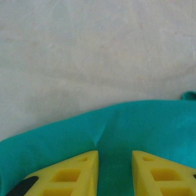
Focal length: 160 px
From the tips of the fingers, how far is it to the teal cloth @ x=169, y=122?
approx. 4.6 centimeters

